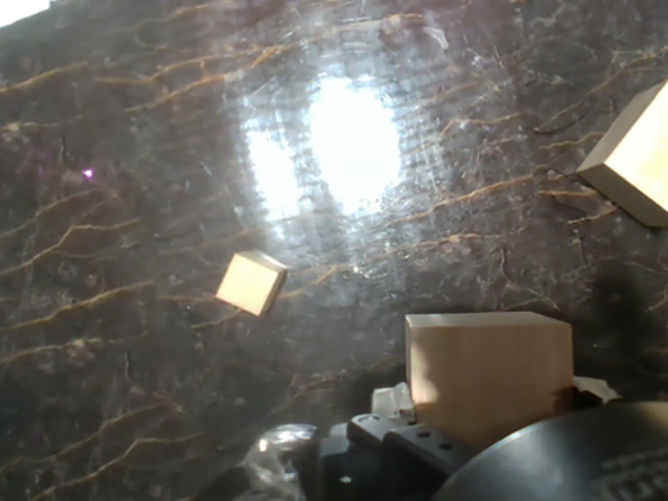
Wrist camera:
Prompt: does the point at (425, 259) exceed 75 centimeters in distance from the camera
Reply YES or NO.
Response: NO

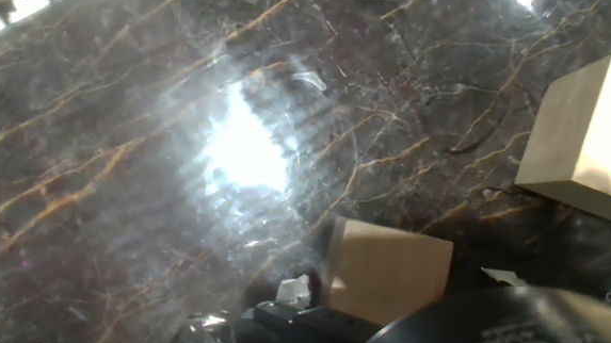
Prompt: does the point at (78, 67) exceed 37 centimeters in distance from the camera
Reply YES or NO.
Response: NO

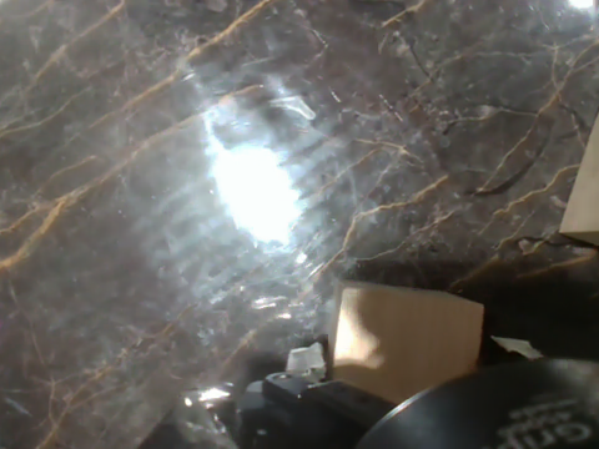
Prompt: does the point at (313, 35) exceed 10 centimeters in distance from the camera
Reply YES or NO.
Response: YES

